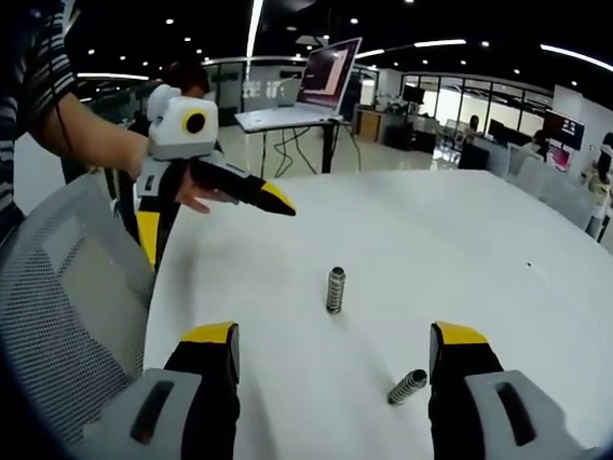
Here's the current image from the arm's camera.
**Identify the one closer to the camera: pixel [361, 390] or pixel [383, 195].**
pixel [361, 390]

**Which sits in front relative to the camera, pixel [369, 366] or pixel [448, 49]?**
pixel [369, 366]

**Give me the range from the camera to pixel [495, 202]. Report lengths in inches.**
20.2 in

**Please tell me the depth of pixel [302, 180] as seen from the camera. Report lengths in inches.**
22.6 in

**Give the depth of pixel [443, 160] relative to the camera. Report lengths in inches.**
168.2 in

